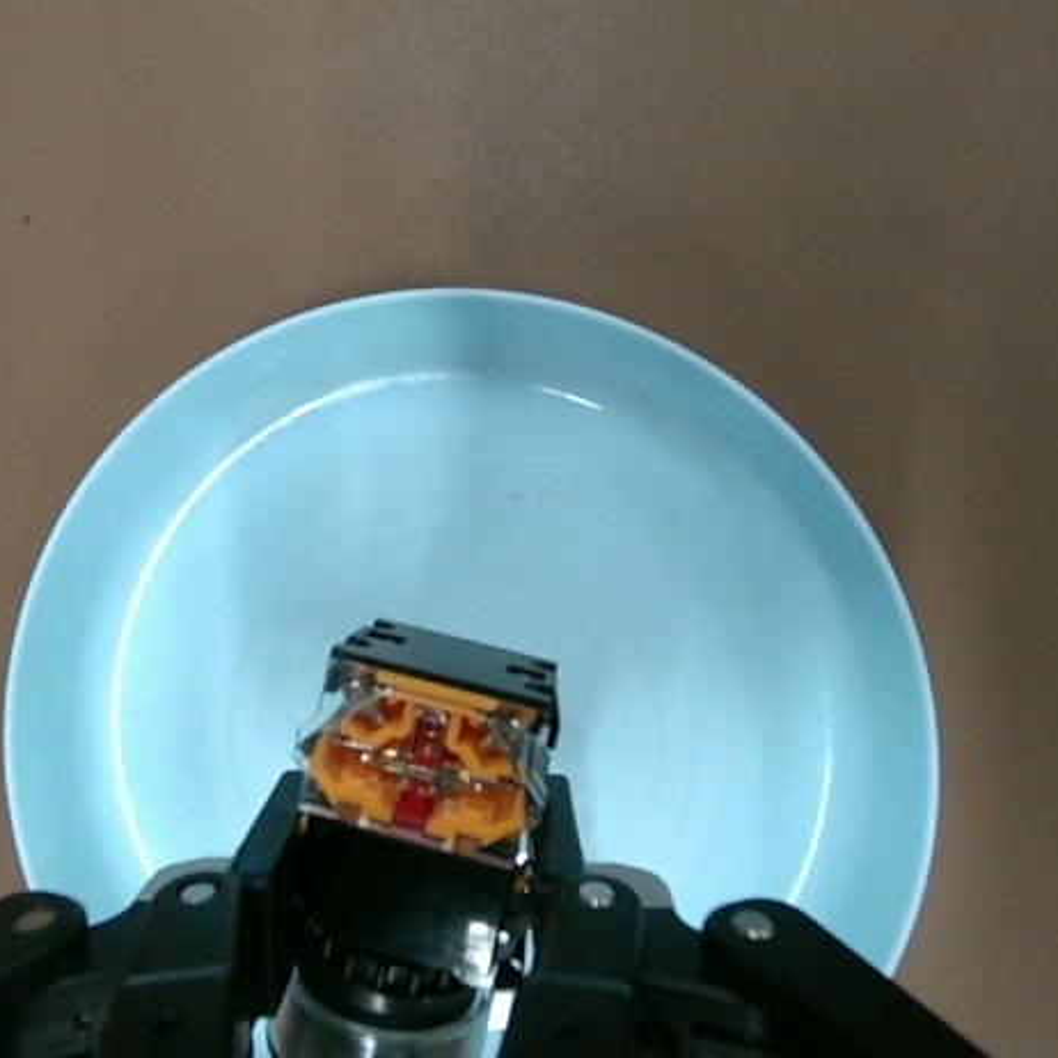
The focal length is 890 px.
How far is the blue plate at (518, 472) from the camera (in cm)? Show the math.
Real size ≈ 17.8 cm
Opposite edges: (31, 586), (919, 647)
Size in the image = √((919 - 31)² + (647 - 586)²) = 890 px
Distance from the camera = focal length × real size / size in the image = 890 × 17.8 / 890 = 17.8 cm
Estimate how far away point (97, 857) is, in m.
0.194
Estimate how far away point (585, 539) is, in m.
0.186
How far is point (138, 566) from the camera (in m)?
0.191
